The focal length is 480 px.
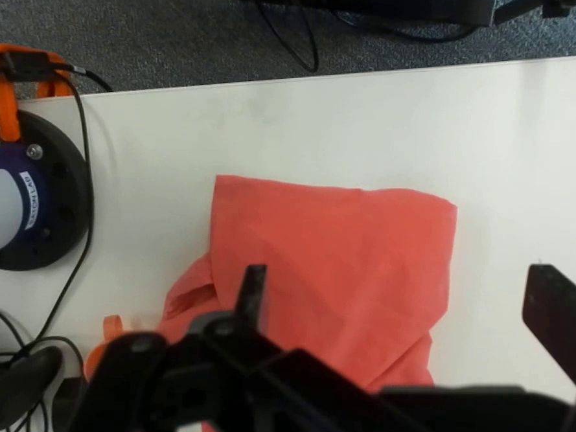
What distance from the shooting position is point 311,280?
449mm

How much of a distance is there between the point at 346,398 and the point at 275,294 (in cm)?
37.4

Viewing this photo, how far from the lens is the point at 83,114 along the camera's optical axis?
458 mm

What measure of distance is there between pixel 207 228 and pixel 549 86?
0.35m

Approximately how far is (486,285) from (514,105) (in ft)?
0.59

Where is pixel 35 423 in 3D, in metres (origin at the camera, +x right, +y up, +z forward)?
(-0.277, -0.229, 0.530)

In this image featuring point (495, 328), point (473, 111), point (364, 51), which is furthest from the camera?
point (364, 51)

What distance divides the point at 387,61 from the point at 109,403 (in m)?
1.20

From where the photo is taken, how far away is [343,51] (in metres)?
1.18

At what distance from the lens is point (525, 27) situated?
1140mm

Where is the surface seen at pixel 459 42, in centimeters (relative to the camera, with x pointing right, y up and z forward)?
(42.2, 42.7, 115.8)

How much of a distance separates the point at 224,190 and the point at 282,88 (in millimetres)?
111

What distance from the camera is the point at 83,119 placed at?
0.45 m

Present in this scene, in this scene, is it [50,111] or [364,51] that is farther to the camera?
[364,51]

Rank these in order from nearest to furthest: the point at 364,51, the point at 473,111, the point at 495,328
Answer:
1. the point at 473,111
2. the point at 495,328
3. the point at 364,51

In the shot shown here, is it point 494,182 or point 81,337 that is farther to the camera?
point 81,337

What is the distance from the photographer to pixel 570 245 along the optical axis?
468mm

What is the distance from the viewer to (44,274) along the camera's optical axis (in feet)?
1.62

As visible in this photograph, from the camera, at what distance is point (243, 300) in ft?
0.43

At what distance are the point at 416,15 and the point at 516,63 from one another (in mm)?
734

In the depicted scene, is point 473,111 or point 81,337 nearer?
point 473,111

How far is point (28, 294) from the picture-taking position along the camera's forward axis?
50.2 cm

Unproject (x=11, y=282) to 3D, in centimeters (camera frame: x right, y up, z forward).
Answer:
(-28.5, -6.9, 49.9)
